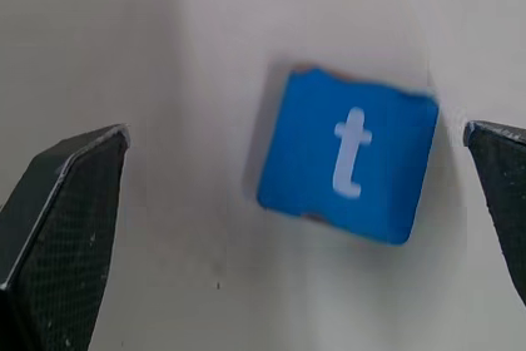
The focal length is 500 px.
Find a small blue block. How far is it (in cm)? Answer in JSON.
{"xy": [353, 141], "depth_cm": 10.3}
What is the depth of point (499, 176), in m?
0.09
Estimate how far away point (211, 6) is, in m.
0.12
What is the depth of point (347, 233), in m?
0.11
